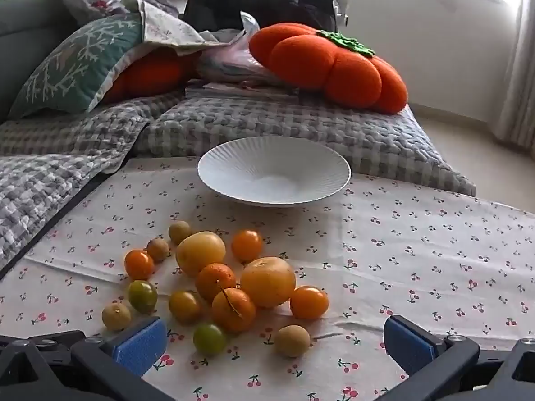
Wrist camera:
[request] Starting at the middle of the photo, does the path to the grey checked cushion at 391,147 head towards or away from the left border?
[reply] Away from
[request] If someone looks at a mirrored copy of this photo, which side, left or right, should they search for the grey checked cushion at 391,147?
[reply] Left
